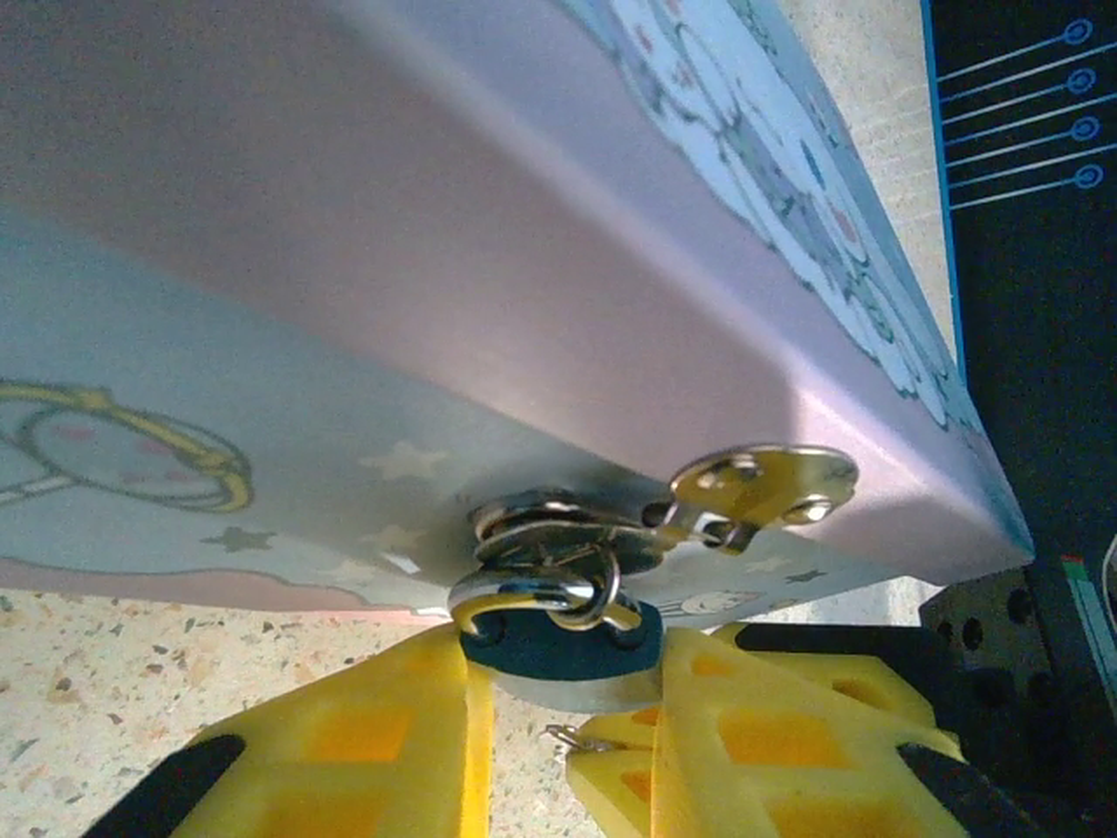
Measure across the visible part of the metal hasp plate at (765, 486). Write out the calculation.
True size: about 2.1 cm
Edge pixels: (657, 528), (848, 456)
Apparent size = sqrt((848 - 657)^2 + (528 - 456)^2) = 204 px
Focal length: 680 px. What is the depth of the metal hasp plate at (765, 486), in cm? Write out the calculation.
Depth = focal length * true size / apparent size = 680 * 2.1 / 204 = 7.0 cm
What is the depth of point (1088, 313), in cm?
55.0
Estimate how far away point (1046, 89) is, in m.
0.548
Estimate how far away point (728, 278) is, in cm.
4.7
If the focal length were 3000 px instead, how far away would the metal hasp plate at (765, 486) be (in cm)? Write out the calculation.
Depth = focal length * true size / apparent size = 3000 * 2.1 / 204 = 30.9 cm
